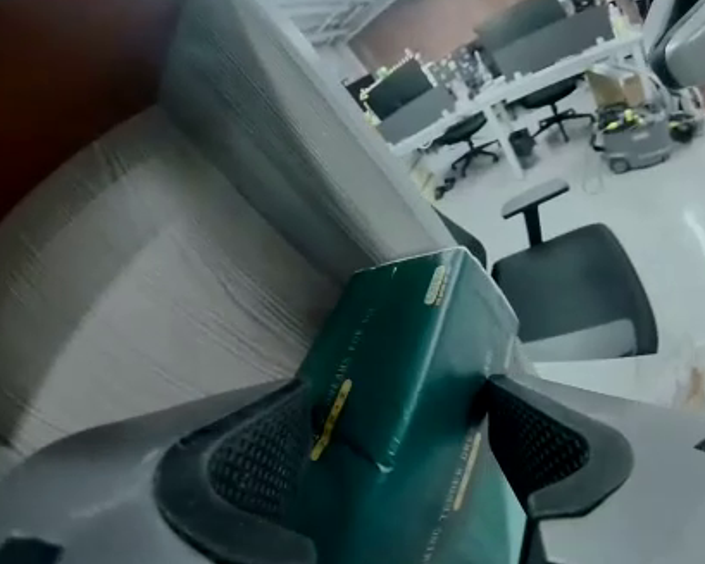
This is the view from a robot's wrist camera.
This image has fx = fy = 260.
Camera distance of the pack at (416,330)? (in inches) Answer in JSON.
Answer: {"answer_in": 3.5}
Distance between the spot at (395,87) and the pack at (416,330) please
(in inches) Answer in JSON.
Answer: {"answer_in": 95.0}
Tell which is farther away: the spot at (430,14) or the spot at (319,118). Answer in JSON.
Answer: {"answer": "spot at (430,14)"}
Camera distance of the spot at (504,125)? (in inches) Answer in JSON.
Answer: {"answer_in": 78.0}
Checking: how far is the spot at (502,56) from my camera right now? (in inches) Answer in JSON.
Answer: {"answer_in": 47.2}
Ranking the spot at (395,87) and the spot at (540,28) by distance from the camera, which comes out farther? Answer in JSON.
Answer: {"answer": "spot at (395,87)"}
